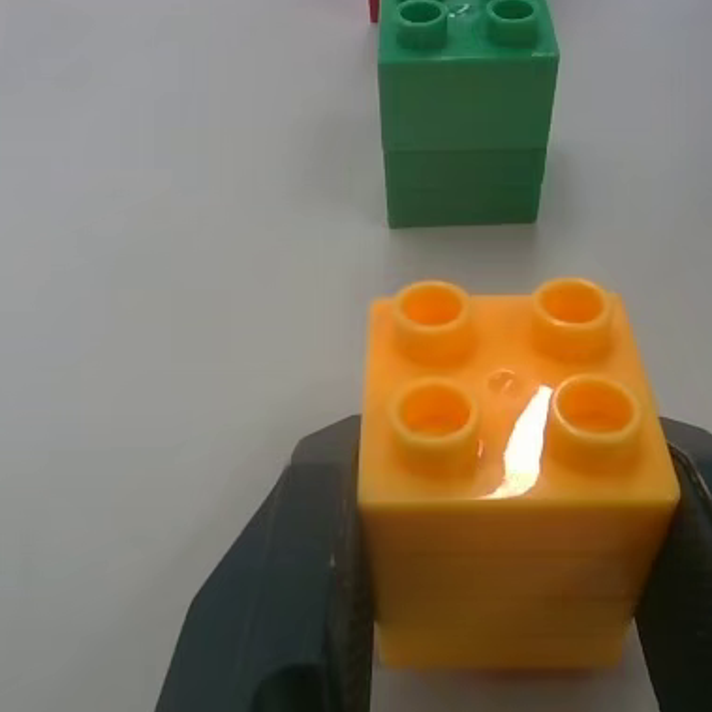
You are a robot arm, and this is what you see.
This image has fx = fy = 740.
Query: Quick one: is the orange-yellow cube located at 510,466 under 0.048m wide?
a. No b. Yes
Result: b. Yes
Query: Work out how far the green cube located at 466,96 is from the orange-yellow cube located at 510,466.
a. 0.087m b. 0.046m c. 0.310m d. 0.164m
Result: a. 0.087m
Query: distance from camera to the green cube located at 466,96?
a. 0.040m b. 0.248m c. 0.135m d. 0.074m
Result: c. 0.135m
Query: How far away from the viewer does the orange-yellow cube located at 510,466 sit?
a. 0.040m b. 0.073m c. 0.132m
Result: b. 0.073m
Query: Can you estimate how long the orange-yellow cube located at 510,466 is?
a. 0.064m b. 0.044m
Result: b. 0.044m
